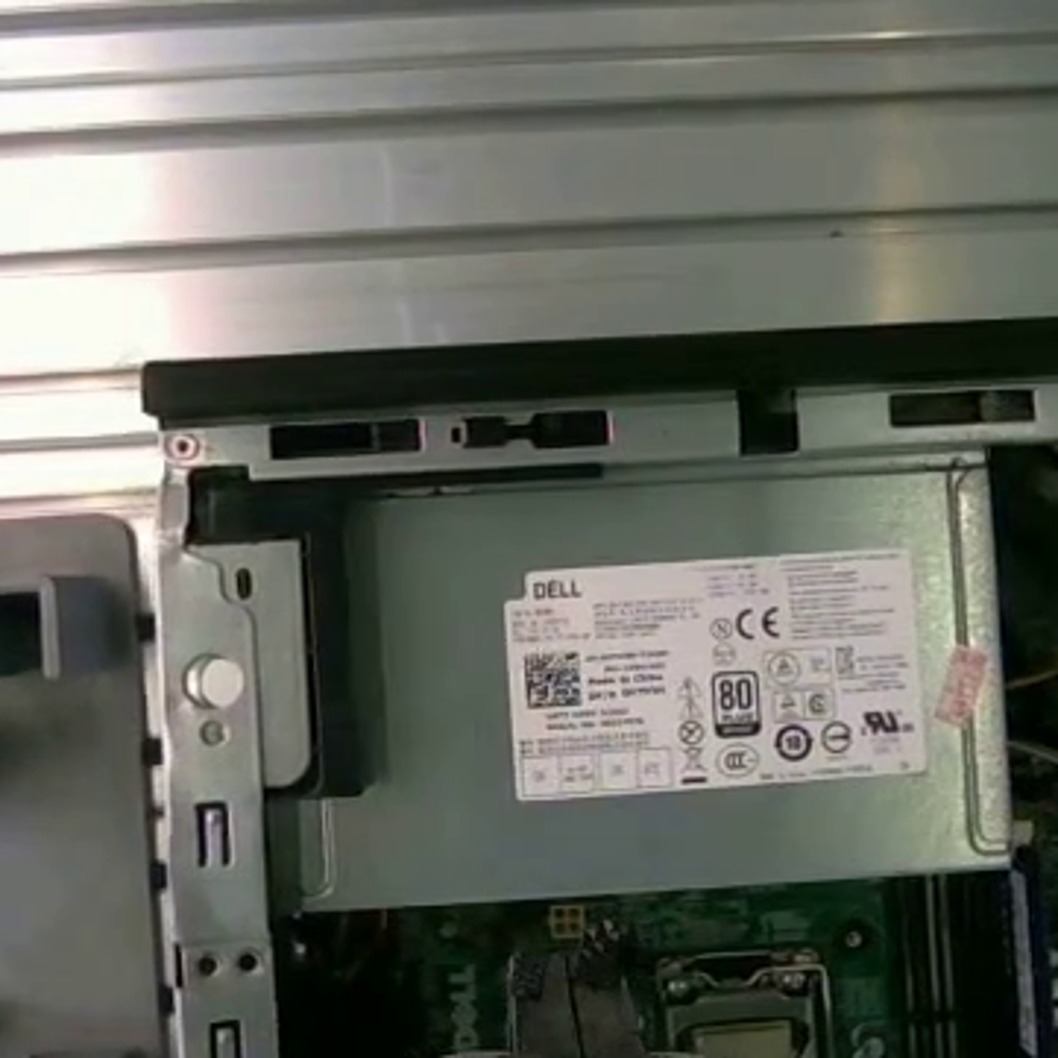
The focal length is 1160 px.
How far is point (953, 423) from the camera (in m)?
0.21
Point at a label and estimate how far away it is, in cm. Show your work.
Pixel: (704, 675)
Edges: (512, 688), (915, 661)
Size in the image = √((915 − 512)² + (688 − 661)²) = 404 px
Physical size ≈ 7.6 cm
Depth = focal length × physical size ÷ size in the image = 1160 × 7.6 ÷ 404 = 21.8 cm
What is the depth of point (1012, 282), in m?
0.38
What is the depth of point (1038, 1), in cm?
38.1
